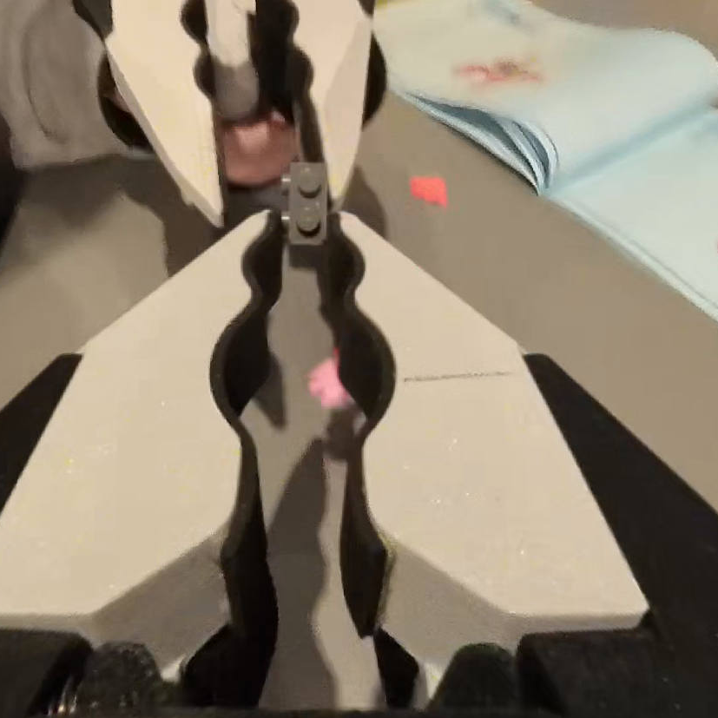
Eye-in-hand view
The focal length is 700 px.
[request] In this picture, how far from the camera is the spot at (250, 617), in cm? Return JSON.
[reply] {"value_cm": 20.9}
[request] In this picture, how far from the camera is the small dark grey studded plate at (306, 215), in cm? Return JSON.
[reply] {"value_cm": 13.6}
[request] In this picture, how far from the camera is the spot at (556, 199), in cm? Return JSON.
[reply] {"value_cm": 32.5}
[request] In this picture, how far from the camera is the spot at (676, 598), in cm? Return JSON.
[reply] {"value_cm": 7.1}
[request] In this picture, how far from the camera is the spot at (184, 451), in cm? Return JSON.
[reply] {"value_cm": 8.2}
